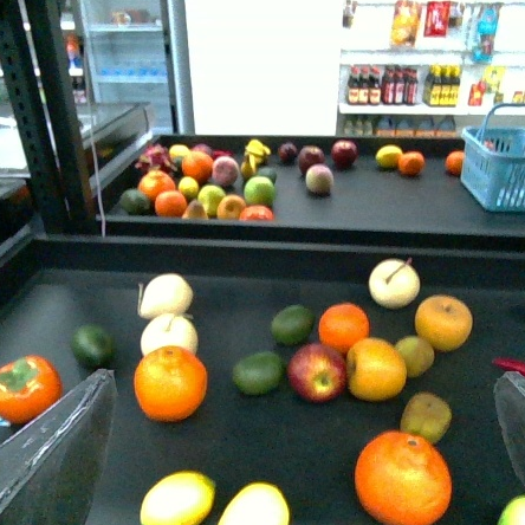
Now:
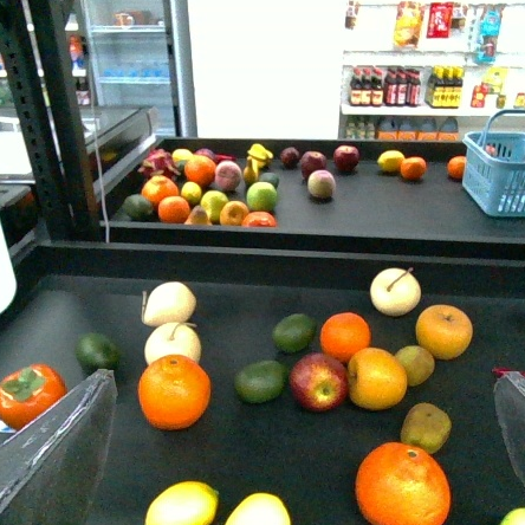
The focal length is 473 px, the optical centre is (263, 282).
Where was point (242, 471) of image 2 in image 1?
[240, 462]
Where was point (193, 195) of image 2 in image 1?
[190, 190]
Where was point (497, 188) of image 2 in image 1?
[495, 182]
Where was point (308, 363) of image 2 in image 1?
[306, 354]
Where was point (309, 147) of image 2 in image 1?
[306, 143]
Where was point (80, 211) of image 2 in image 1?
[77, 205]
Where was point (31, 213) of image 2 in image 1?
[26, 207]
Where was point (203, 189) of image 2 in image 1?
[200, 184]
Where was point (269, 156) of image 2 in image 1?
[266, 152]
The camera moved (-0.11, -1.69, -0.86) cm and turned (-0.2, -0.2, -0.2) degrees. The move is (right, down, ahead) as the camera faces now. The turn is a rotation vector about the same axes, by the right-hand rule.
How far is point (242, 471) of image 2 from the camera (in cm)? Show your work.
Same point in image 1: (240, 462)
Lens distortion: small
Without the rotation = (240, 462) rotated by (0.2, 0.2, 0.2) degrees = (241, 460)
Shift in y = 460 − 471 = -11 px
Pixels from centre = 460 − 282 = 178 px
Depth = (focal length × move down − pixels from centre × move ahead) ÷ shift = (473 × (-1.69) − 178 × (-0.86)) ÷ (-11) = (-799.37 − (-153.08)) ÷ (-11) = -646.29 ÷ (-11) = 58.8 cm
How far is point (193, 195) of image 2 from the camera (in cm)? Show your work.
Same point in image 1: (190, 190)
Lens distortion: small
Without the rotation = (190, 190) rotated by (0.2, 0.2, 0.2) degrees = (192, 188)
Shift in y = 188 − 195 = -7 px, too small to triangulate
Depth ≈ 132.7 cm
